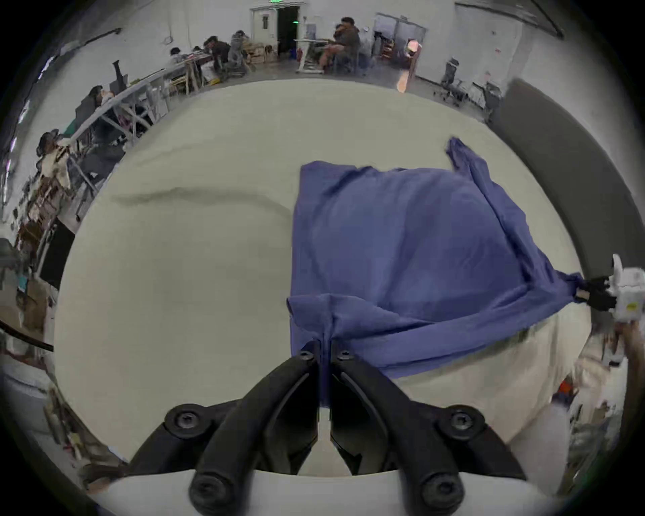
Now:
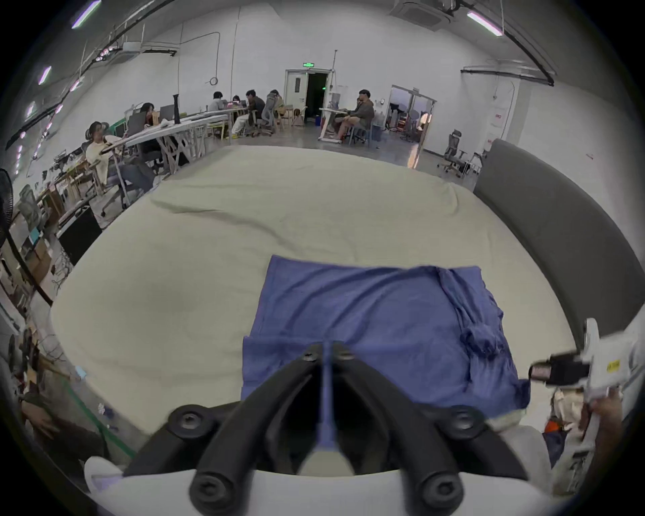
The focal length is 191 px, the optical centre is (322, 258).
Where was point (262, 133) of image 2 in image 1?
[232, 76]
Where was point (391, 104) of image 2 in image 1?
[375, 31]
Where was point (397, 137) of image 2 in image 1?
[384, 64]
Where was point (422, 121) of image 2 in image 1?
[411, 48]
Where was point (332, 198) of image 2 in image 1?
[346, 137]
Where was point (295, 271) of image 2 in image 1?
[327, 273]
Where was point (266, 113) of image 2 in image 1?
[232, 55]
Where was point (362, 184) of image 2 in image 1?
[376, 116]
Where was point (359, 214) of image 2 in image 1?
[388, 160]
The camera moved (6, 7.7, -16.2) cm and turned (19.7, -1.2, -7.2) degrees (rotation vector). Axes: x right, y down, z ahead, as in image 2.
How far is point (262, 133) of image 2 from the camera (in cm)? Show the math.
Match in image 1: (232, 76)
Lens distortion: too large to triangulate
Estimated depth ≈ 382.3 cm
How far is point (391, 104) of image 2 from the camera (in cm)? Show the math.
Match in image 1: (375, 31)
Lens distortion: too large to triangulate
Estimated depth ≈ 504.9 cm
